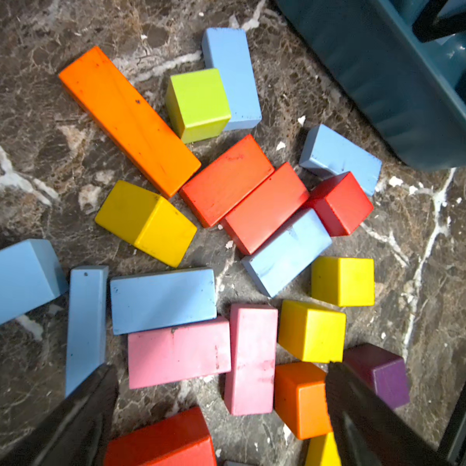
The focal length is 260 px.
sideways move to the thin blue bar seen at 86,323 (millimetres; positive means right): -64
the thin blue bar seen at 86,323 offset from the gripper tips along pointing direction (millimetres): 32
